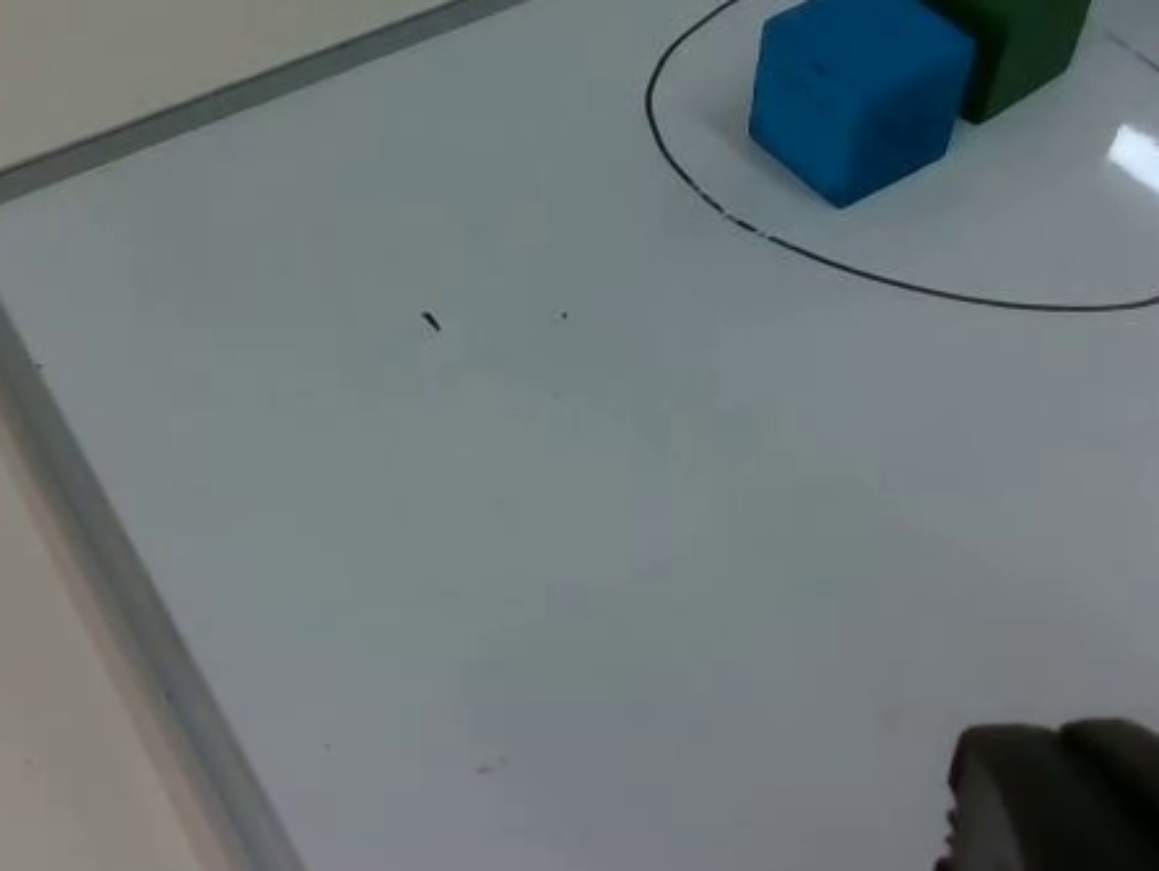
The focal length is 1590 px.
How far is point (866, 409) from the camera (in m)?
0.49
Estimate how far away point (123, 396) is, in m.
0.51
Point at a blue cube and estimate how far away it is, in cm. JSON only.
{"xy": [864, 71], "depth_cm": 51.8}
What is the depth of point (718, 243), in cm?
54.4
